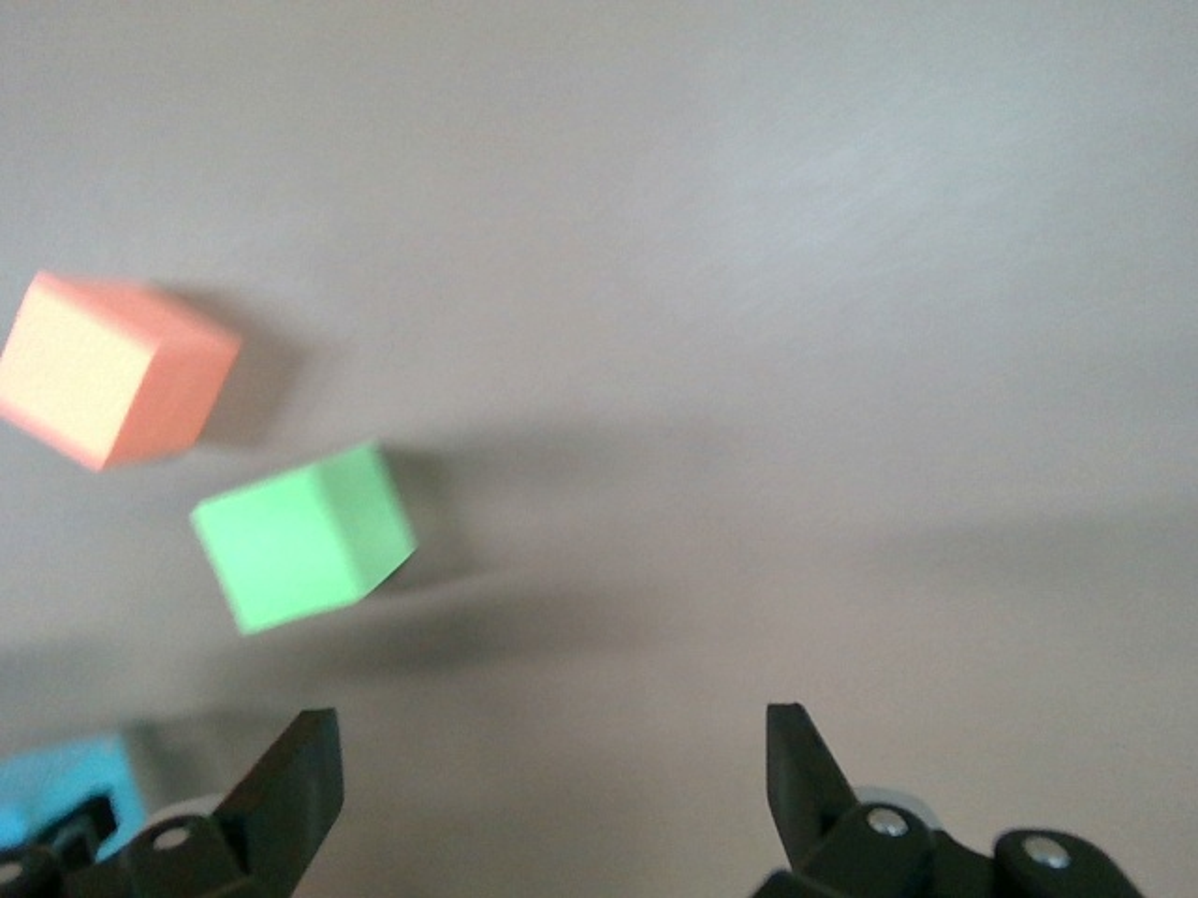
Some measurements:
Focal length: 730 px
Find the green block. Give the pixel, then the depth in cm.
(302, 537), 30.3 cm
